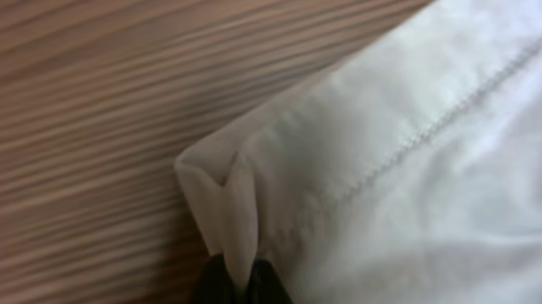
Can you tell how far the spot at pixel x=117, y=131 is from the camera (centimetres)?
10.8
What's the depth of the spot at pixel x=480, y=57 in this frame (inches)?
4.3
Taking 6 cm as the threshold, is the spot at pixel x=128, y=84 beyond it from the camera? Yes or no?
yes
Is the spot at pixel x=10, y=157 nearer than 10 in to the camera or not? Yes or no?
yes
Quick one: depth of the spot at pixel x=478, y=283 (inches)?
4.0
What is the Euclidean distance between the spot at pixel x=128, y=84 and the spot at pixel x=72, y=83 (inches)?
0.7
